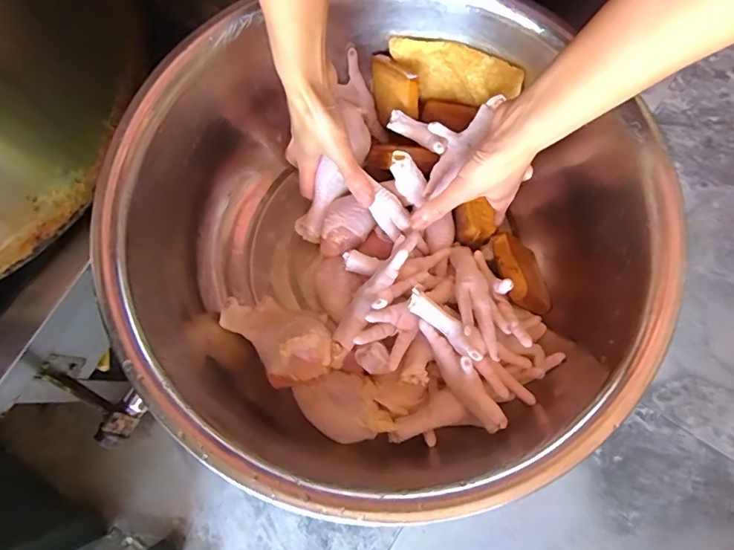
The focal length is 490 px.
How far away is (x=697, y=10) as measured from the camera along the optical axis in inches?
10.89

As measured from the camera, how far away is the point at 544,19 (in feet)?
1.348

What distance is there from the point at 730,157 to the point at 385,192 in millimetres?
958

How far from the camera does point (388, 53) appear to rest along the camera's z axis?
48.9 centimetres

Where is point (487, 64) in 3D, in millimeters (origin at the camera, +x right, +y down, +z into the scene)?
(114, -199, 461)

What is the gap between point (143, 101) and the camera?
397mm

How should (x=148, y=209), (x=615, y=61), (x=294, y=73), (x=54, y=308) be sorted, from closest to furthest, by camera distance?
(x=615, y=61)
(x=294, y=73)
(x=148, y=209)
(x=54, y=308)

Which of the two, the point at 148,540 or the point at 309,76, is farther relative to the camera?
the point at 148,540

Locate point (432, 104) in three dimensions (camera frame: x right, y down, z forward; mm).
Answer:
(65, -171, 491)

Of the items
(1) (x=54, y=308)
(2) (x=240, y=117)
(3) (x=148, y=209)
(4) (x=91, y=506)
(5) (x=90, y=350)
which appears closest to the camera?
(3) (x=148, y=209)

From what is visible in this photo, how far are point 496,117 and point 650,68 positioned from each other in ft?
0.380

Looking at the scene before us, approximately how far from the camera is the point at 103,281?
1.179 feet

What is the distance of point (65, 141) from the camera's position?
0.484 meters

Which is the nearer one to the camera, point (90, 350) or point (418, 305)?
point (418, 305)

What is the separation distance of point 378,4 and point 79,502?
0.926 m

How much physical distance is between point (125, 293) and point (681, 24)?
0.402 m

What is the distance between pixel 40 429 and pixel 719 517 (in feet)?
4.123

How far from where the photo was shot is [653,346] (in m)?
0.345

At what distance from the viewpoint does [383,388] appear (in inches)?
16.90

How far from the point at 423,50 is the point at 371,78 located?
64 millimetres

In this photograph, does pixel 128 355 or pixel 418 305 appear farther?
pixel 418 305

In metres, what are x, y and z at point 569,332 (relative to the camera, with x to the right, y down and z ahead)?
(0.189, 0.054, 0.456)

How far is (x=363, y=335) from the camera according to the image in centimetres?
40.5
